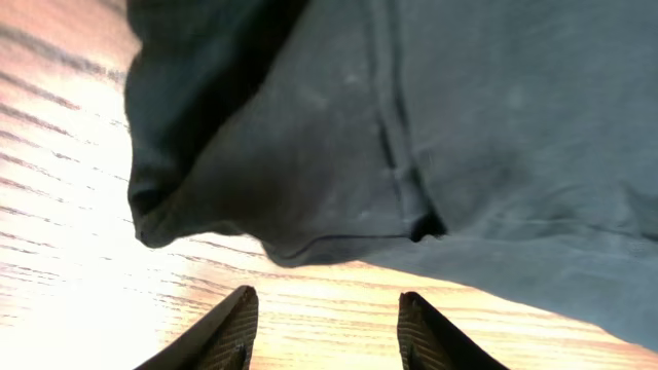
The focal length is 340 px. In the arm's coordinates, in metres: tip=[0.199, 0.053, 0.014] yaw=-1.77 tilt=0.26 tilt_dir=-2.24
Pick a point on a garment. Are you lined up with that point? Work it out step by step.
Garment: at (414, 137)
Going straight down, the gripper lands at: (309, 239)
Offset right in the image ≈ 0.035 m
Offset up in the image ≈ 0.036 m
Image right, in the arm's axes = (cos(yaw), sin(yaw)) = (cos(-1.77), sin(-1.77)) = (-0.198, -0.980)
Image up, in the arm's axes = (-sin(yaw), cos(yaw)) = (0.980, -0.198)
Move = offset right × image right + offset up × image up = 0.035 × (-0.198, -0.980) + 0.036 × (0.980, -0.198) = (0.028, -0.041) m
New position = tip + move = (0.199, 0.053) + (0.028, -0.041) = (0.227, 0.012) m
Length of the move = √(0.028² + (-0.041)²) = 0.050 m
Lined up (within 0.02 m)? 0.050 ≥ 0.02, so no
